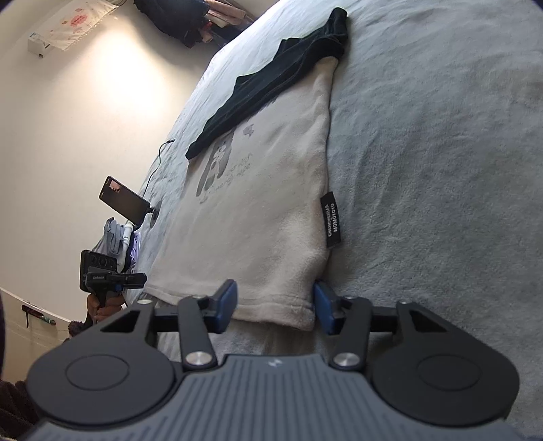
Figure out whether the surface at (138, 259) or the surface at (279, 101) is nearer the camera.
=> surface at (279, 101)
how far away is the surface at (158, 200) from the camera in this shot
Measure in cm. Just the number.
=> 70.1
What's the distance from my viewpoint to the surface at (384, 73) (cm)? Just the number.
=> 17.0
